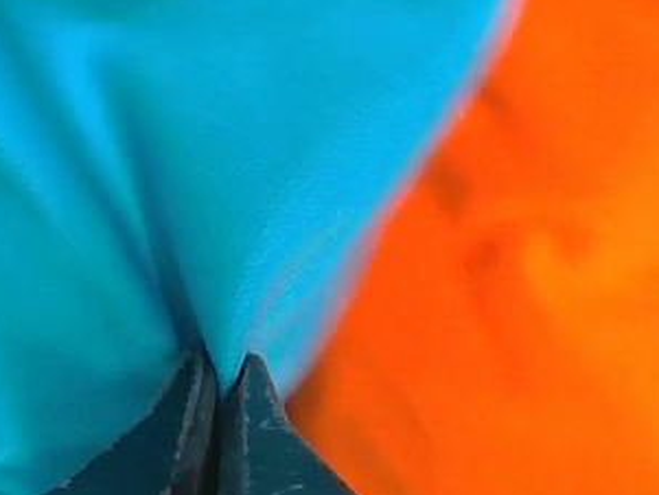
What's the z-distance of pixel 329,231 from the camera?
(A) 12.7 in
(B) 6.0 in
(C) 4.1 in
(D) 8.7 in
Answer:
B
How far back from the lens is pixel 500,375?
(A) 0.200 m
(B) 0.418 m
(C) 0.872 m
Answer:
A
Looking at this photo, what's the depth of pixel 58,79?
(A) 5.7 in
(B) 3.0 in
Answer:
A
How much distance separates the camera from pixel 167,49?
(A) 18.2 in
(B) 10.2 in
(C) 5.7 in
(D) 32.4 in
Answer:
C
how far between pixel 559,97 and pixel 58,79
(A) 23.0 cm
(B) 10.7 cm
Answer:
B
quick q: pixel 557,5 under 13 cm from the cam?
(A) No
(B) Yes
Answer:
A
